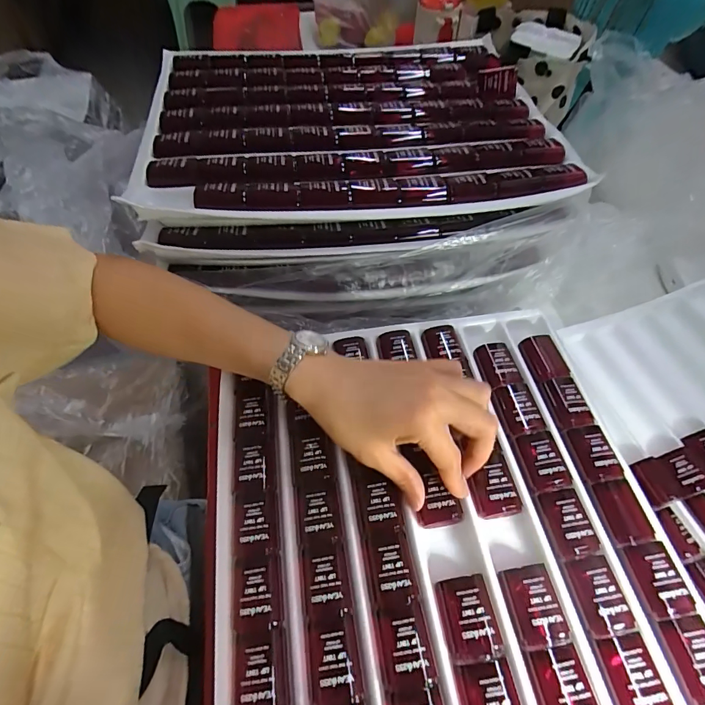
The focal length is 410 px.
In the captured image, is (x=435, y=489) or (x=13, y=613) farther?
(x=435, y=489)

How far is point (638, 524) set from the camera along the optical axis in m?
0.28

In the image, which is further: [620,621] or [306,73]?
[306,73]

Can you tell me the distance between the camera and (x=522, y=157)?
1.213 ft

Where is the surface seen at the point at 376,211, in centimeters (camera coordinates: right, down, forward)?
(1.9, -11.2, 32.6)

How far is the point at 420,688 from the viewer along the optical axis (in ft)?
0.74

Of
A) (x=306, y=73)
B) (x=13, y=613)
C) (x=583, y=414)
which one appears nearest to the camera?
(x=13, y=613)

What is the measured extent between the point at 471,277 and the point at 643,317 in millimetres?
256

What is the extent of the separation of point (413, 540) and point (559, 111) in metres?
0.64

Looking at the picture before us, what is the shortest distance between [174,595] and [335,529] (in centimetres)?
18.5

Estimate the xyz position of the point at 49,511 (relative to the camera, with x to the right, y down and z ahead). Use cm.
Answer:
(-20.1, 10.6, 27.2)

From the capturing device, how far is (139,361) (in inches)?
32.30

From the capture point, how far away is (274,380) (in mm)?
265

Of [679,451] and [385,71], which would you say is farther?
[385,71]

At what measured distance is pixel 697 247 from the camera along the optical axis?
1.734 feet

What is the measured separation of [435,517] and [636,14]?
0.75 meters

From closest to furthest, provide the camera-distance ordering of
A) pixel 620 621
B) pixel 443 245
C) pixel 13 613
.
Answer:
pixel 13 613 → pixel 620 621 → pixel 443 245

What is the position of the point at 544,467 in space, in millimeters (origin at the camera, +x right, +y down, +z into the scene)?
(140, 83, 298)

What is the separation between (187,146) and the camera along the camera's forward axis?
1.184 feet

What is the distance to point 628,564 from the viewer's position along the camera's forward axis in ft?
0.88

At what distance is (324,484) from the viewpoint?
284mm

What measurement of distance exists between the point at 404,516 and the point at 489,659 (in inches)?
3.50

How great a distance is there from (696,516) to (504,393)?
22.8 centimetres
